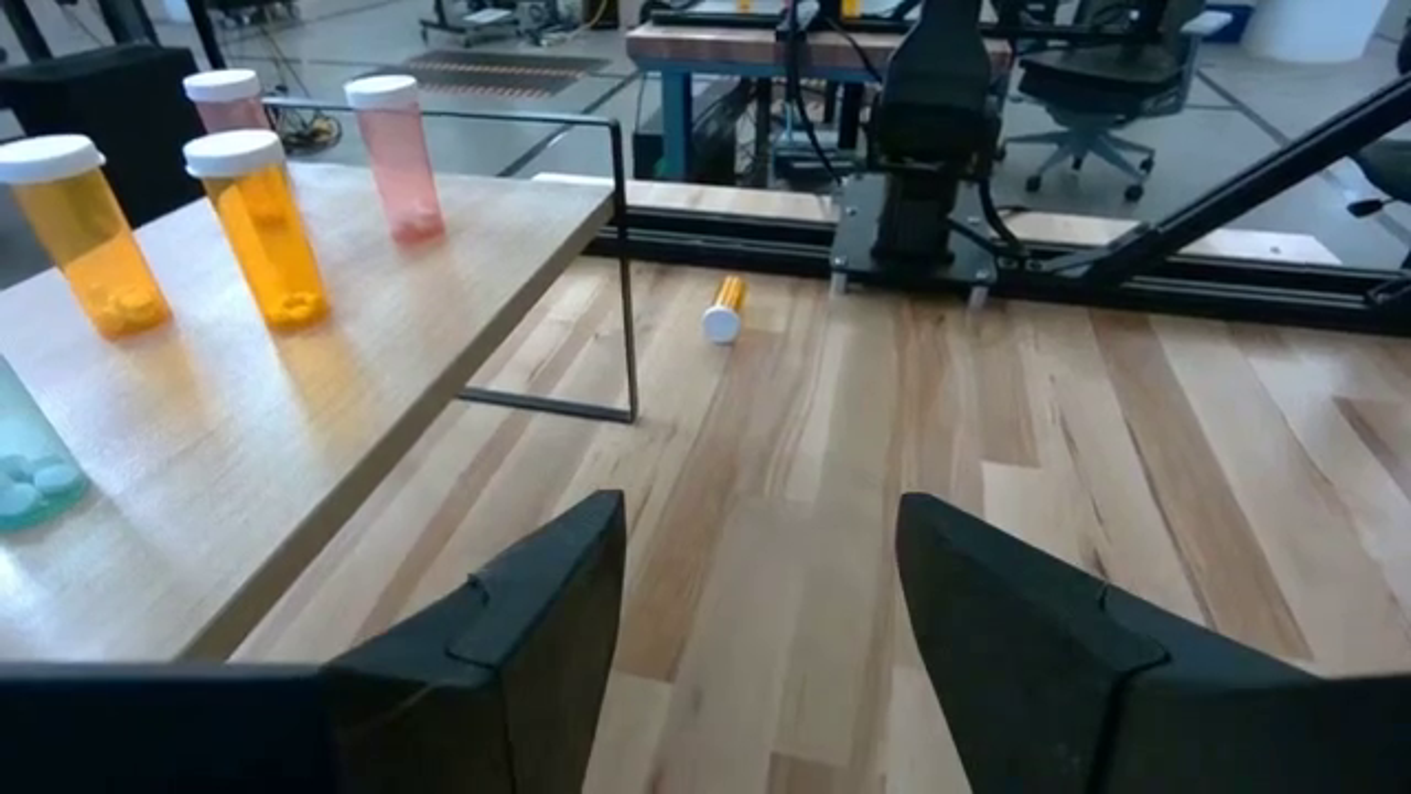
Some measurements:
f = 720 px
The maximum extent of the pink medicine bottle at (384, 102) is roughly 66 millimeters.
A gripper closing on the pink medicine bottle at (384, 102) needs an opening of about 23 millimeters.
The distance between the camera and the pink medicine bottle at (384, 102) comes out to 277 millimeters.
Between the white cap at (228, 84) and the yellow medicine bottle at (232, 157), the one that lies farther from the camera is the white cap.
